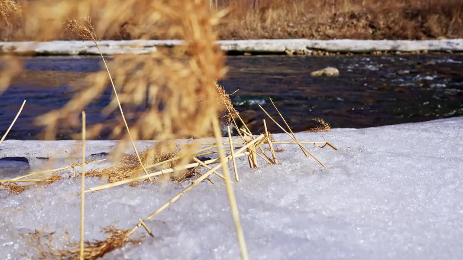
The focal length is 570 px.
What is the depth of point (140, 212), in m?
2.08
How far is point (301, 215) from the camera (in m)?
2.04
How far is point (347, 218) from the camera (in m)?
2.02
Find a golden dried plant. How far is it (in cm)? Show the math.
Pixel: (226, 105)
Endpoints: (216, 83), (232, 122)
Apparent span = sqrt((232 - 216)^2 + (122 - 83)^2) = 42 px
True span: about 17.7 cm
Depth = focal length * true span / apparent span = 570 * 17.7 / 42 = 240.2 cm
